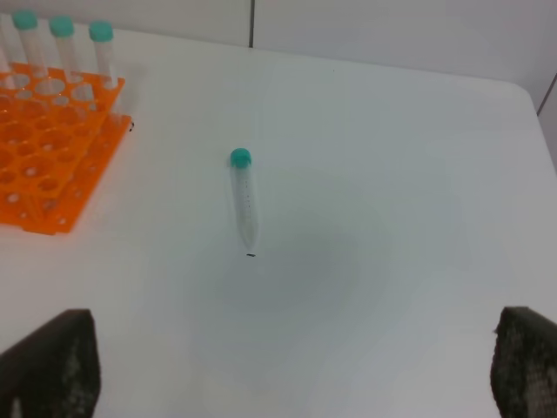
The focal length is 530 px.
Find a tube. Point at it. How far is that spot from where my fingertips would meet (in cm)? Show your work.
Where the fingertips would meet: at (291, 341), depth ≈ 12.0 cm
Tube: at (244, 200), depth ≈ 51.9 cm
Forward = object depth - fingertip depth = 51.9 - 12.0 = 39.9 cm
Right of the fingertips ≈ -3.8 cm
Down from the fingertips ≈ -3.9 cm
Total distance = sqrt(forward^2 + right^2 + down^2) = sqrt(39.9^2 + (-3.8)^2 + (-3.9)^2) = 40.3 cm
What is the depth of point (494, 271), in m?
0.49
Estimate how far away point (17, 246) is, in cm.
45.9
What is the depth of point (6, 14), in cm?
69.4
